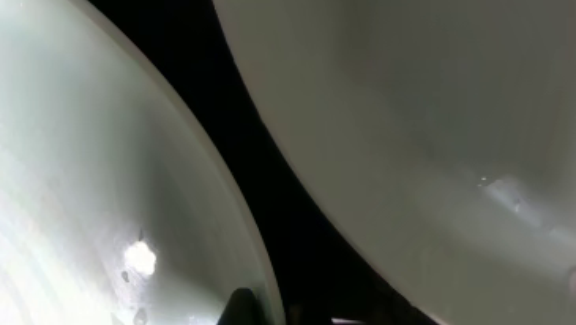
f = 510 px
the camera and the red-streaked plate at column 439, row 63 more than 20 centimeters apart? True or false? False
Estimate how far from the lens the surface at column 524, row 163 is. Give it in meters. About 0.089 meters
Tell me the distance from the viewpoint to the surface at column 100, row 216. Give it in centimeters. About 9.4 centimeters
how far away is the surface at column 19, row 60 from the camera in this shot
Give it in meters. About 0.085 meters
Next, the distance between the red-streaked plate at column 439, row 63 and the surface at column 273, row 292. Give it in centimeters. About 4.7 centimeters
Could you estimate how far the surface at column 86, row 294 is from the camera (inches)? About 3.9 inches
